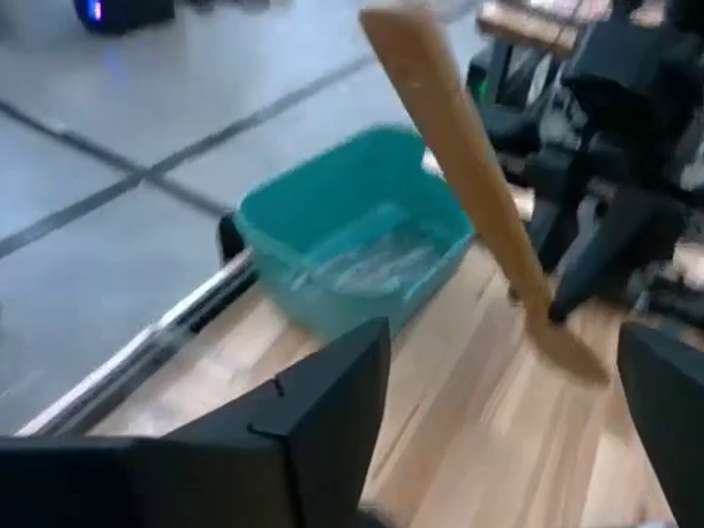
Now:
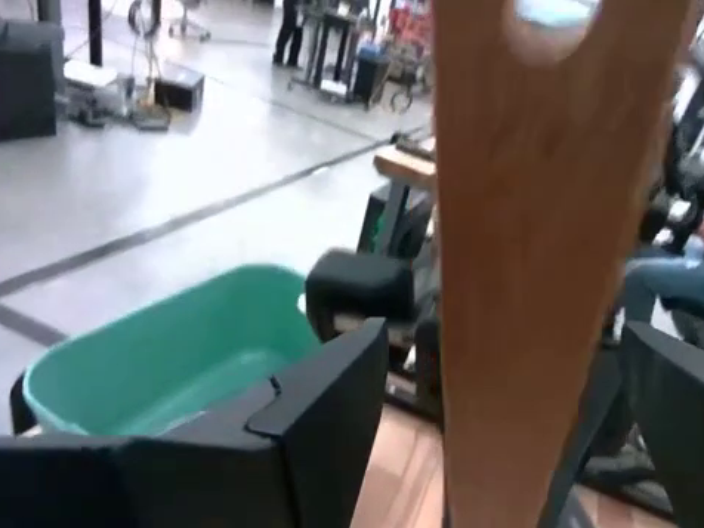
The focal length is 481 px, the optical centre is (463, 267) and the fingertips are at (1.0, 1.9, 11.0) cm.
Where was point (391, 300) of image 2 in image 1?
[517, 138]
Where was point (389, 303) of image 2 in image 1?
[516, 140]
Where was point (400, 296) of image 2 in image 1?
[525, 135]
